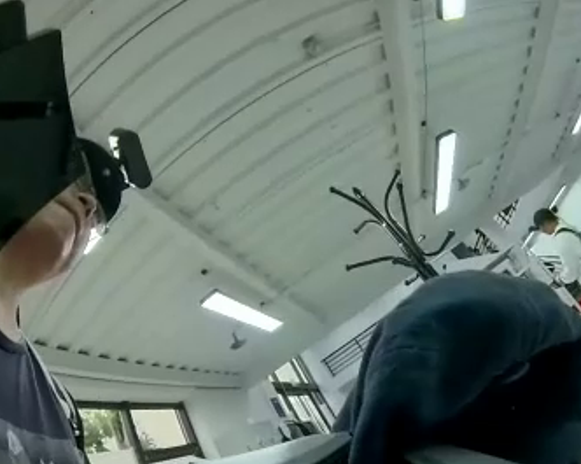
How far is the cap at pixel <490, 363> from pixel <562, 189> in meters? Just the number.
6.74
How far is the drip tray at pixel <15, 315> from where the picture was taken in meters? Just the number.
No drip tray in this image
